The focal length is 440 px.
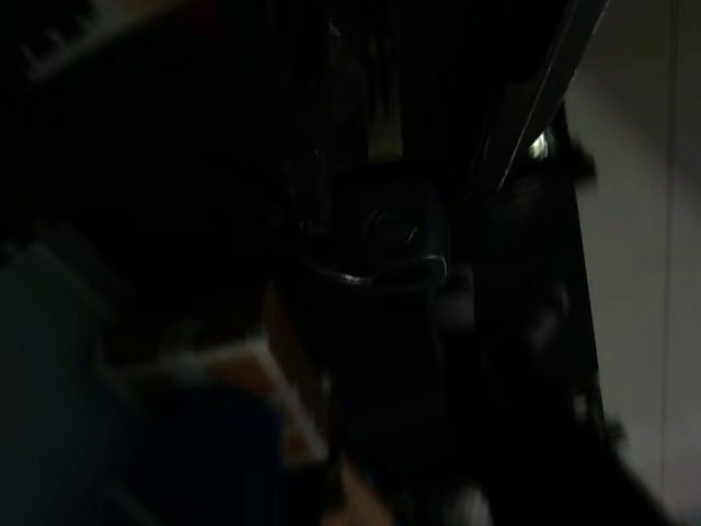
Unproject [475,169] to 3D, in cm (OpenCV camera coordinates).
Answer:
(2.1, -1.7, 7.3)

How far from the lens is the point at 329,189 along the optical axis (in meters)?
0.082

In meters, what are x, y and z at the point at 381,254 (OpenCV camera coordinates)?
(0.006, -0.003, 0.087)

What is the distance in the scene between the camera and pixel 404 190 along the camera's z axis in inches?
3.26

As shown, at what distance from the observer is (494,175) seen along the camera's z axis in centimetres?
7.3

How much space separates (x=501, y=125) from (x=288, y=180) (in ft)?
0.120

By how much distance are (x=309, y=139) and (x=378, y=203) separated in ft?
0.066

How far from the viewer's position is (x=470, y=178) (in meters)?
0.075

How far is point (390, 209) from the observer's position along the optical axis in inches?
3.33

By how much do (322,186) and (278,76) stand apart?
2.2cm

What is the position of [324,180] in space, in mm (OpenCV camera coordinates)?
(-5, -16, 79)

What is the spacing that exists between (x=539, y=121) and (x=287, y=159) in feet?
0.134

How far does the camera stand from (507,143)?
0.067 meters

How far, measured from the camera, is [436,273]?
0.298ft

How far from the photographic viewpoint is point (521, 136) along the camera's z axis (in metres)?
0.067

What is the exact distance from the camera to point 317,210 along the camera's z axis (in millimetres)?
85
